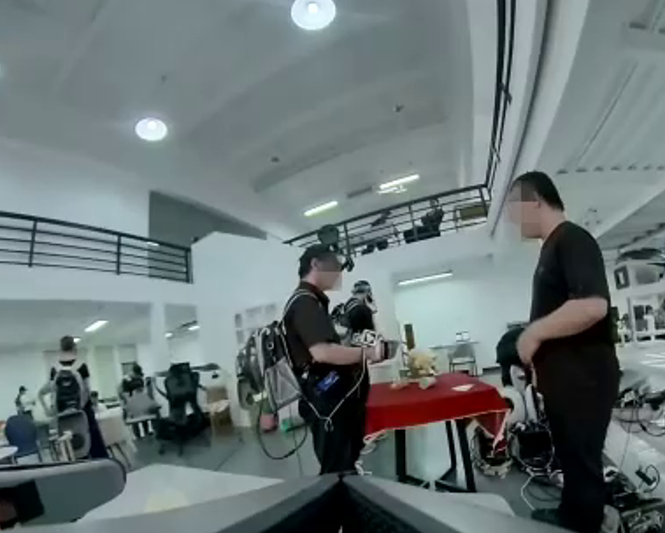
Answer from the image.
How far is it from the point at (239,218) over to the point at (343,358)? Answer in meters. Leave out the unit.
6.545
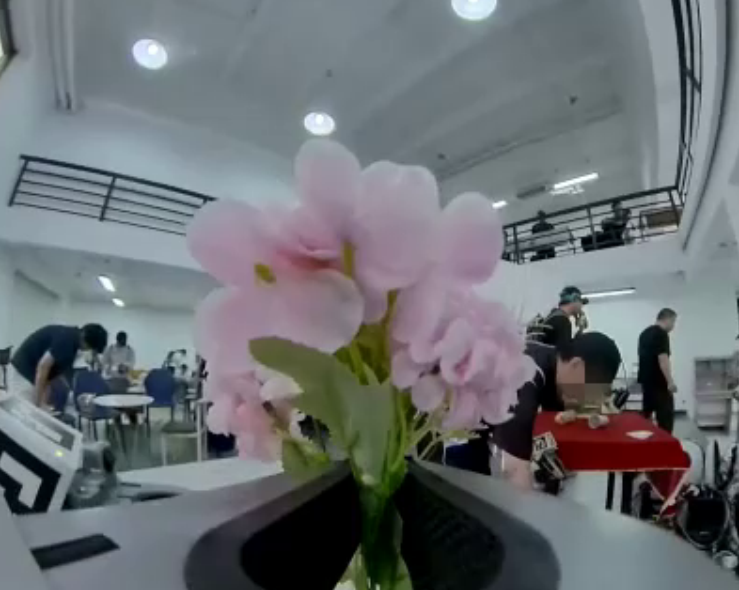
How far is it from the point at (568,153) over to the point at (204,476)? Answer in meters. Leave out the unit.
7.860
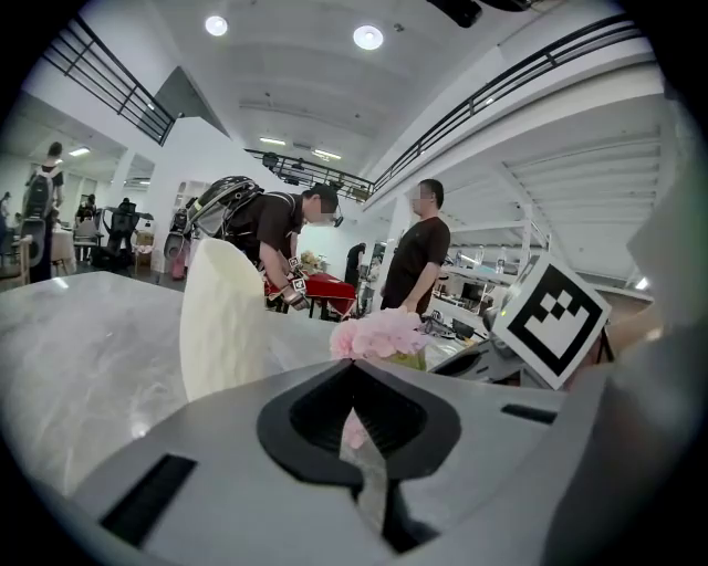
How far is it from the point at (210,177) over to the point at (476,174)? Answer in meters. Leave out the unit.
4.361
